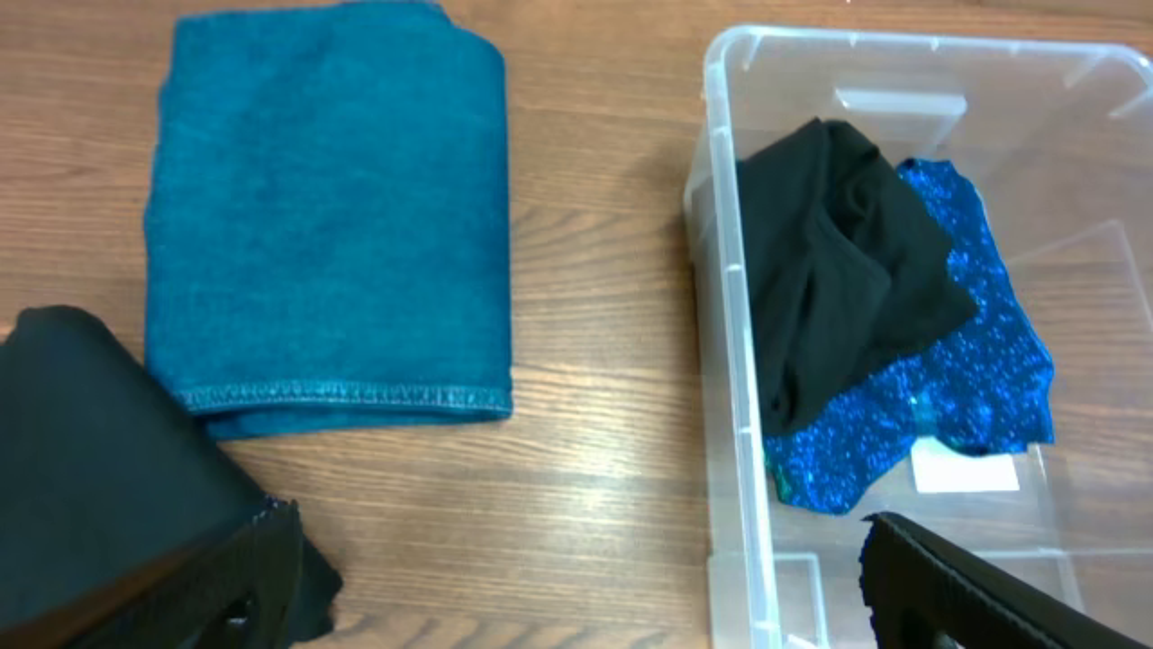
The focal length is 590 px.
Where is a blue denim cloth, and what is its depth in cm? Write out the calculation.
Position in the image: (326, 219)
Edges: (144, 222), (506, 216)
Apparent span = √((506 - 144)² + (222 - 216)²) = 362 px
Physical span ≈ 22.3 cm
Depth = focal length × physical span / apparent span = 590 × 22.3 / 362 = 36.3 cm
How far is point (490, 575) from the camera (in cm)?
35.9
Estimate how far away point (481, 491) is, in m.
0.37
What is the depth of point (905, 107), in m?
0.37
